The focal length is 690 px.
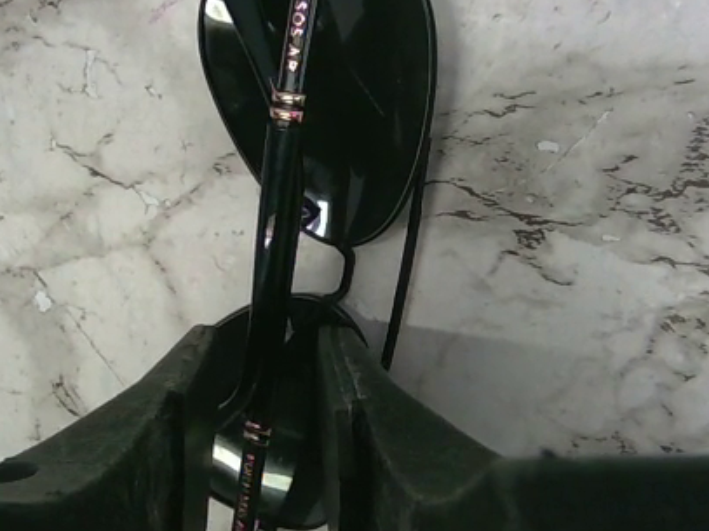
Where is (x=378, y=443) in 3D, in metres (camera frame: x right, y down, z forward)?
(0.003, 0.022, 0.084)

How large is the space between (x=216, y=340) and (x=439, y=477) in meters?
0.078

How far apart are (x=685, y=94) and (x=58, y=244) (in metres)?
0.152

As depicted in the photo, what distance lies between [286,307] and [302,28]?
56 mm

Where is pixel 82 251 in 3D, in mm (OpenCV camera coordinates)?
(-73, -4, 179)

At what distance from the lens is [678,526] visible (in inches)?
1.32

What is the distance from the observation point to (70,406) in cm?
19.4

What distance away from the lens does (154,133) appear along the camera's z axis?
0.162 m

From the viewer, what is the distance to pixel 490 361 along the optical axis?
0.147 meters

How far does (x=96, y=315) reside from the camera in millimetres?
182

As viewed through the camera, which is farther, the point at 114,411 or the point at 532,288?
the point at 532,288

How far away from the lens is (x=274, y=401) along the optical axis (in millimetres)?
151

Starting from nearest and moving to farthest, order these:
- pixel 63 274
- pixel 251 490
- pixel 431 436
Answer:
pixel 431 436, pixel 251 490, pixel 63 274

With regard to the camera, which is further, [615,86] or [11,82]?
[11,82]

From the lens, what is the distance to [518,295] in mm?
142

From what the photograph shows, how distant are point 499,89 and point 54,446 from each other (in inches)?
3.92

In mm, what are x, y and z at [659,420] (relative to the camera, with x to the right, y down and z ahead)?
(59, 30, 138)

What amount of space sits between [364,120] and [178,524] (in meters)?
0.080

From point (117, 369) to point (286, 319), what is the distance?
6.6cm

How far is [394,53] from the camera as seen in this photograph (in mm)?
129

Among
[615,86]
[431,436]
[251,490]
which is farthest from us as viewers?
[251,490]

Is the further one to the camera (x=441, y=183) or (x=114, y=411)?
(x=441, y=183)

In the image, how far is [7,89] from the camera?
0.174m
